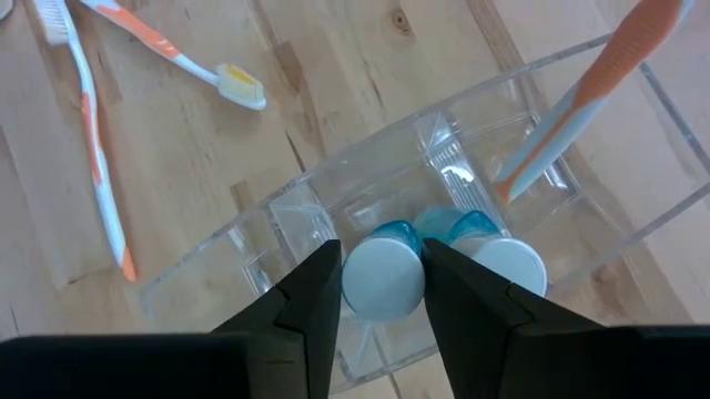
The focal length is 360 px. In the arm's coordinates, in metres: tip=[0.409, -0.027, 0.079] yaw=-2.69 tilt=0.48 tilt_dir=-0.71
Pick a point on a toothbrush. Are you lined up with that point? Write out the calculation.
Toothbrush: at (655, 17)
Where the gripper would land: (387, 258)
Offset right in the picture ≈ 0.073 m
Offset up in the picture ≈ 0.066 m
Picture right, in the arm's axes = (cos(yaw), sin(yaw)) = (cos(-2.69), sin(-2.69)) = (-0.900, -0.436)
Picture up, in the arm's axes = (-sin(yaw), cos(yaw)) = (0.436, -0.900)
Move = offset right × picture right + offset up × picture up = 0.073 × (-0.900, -0.436) + 0.066 × (0.436, -0.900) = (-0.037, -0.091) m
New position = tip + move = (0.409, -0.027) + (-0.037, -0.091) = (0.372, -0.118) m
Length of the move = √((-0.037)² + (-0.091)²) = 0.098 m
Lined up (within 0.02 m)? 0.098 ≥ 0.02, so no
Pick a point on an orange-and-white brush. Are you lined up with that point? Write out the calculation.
Orange-and-white brush: at (64, 34)
Where the gripper would land: (387, 258)
Offset right in the picture ≈ -0.209 m
Offset up in the picture ≈ 0.129 m
Picture right, in the arm's axes = (cos(yaw), sin(yaw)) = (cos(-2.69), sin(-2.69)) = (-0.900, -0.436)
Picture up, in the arm's axes = (-sin(yaw), cos(yaw)) = (0.436, -0.900)
Move = offset right × picture right + offset up × picture up = -0.209 × (-0.900, -0.436) + 0.129 × (0.436, -0.900) = (0.244, -0.025) m
New position = tip + move = (0.409, -0.027) + (0.244, -0.025) = (0.653, -0.052) m
Length of the move = √(0.244² + (-0.025)²) = 0.245 m
Lined up (within 0.02 m)? 0.245 ≥ 0.02, so no
